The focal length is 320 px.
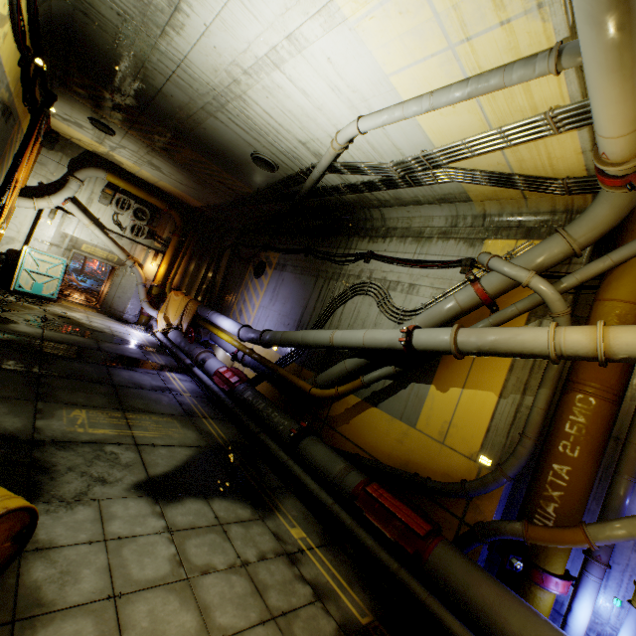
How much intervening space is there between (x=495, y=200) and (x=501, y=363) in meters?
3.46

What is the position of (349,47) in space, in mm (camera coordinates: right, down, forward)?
(454, -3928, 4613)

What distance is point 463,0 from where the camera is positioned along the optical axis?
3.53m

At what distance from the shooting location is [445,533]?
592 centimetres

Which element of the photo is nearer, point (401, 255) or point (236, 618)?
point (236, 618)

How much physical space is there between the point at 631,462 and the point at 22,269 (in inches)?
772

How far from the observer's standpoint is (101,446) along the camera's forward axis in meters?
5.41

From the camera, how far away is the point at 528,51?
3.78 metres

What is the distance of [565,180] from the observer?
5.38m

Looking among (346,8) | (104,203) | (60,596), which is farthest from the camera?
(104,203)

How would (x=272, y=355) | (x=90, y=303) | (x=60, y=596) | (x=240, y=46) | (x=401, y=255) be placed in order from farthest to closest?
(x=90, y=303) → (x=272, y=355) → (x=401, y=255) → (x=240, y=46) → (x=60, y=596)

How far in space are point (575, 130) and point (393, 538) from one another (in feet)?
22.1

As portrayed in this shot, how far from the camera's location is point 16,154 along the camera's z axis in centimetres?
905

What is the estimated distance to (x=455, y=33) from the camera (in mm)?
3887

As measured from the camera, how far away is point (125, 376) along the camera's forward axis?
9047 mm

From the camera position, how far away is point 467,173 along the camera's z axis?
6.12 m

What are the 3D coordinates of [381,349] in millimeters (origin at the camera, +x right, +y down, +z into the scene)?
(1362, 676, 6863)

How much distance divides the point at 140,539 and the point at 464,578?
14.5 feet

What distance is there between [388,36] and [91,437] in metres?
7.72

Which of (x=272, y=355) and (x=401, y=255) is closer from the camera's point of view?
(x=401, y=255)

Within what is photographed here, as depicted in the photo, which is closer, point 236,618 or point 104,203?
point 236,618

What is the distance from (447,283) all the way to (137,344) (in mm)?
12009

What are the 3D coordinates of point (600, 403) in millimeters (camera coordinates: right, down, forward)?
(4289, 1304, 4824)
